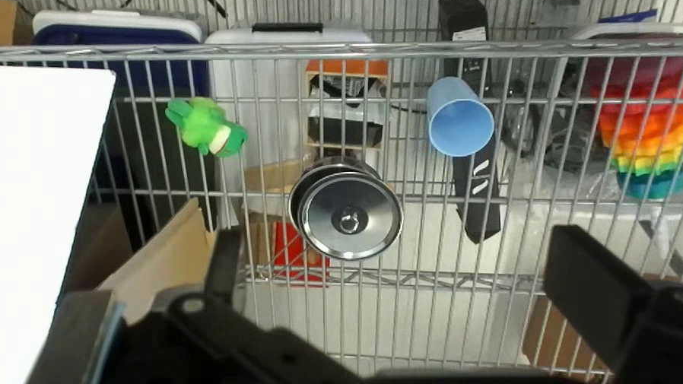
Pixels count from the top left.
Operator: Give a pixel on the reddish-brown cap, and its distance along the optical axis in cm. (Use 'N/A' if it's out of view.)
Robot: N/A
